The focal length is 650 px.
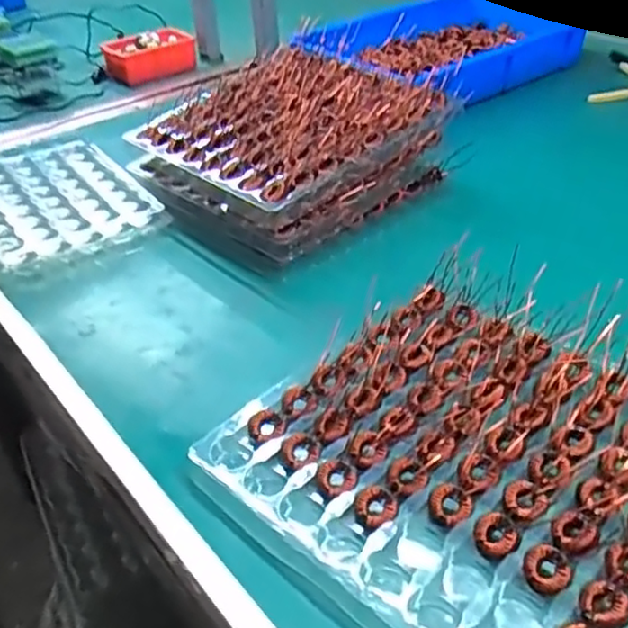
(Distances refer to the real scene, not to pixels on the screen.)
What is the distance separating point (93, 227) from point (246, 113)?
8.71 inches

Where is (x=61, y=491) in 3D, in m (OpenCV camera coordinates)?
(-0.304, 0.214, 0.784)

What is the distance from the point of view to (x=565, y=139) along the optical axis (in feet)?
2.84

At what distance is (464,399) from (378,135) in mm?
327

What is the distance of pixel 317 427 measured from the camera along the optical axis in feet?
1.55

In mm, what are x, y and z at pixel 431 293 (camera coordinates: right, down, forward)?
(105, -18, 584)

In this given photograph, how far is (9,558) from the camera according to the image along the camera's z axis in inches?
46.83

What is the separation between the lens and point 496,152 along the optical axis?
2.743 feet

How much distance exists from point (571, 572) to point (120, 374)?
36.7cm

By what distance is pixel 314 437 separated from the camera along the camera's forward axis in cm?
46.6

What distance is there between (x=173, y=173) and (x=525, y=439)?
1.688 ft

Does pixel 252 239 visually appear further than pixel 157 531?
Yes

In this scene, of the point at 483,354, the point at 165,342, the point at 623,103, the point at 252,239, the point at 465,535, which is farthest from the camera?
the point at 623,103

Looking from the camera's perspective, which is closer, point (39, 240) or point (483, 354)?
point (483, 354)

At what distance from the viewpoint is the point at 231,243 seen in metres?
0.69

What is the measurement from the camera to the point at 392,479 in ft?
1.43

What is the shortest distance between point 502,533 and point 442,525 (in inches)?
1.45

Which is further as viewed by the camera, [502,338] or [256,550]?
[502,338]

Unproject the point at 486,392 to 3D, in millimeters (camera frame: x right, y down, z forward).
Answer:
(129, 59, 490)

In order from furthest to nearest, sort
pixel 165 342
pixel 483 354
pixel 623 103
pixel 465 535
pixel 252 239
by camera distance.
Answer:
1. pixel 623 103
2. pixel 252 239
3. pixel 165 342
4. pixel 483 354
5. pixel 465 535

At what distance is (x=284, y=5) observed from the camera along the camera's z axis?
176.4 cm

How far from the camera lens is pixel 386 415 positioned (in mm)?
482

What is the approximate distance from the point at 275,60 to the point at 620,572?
27.73 inches
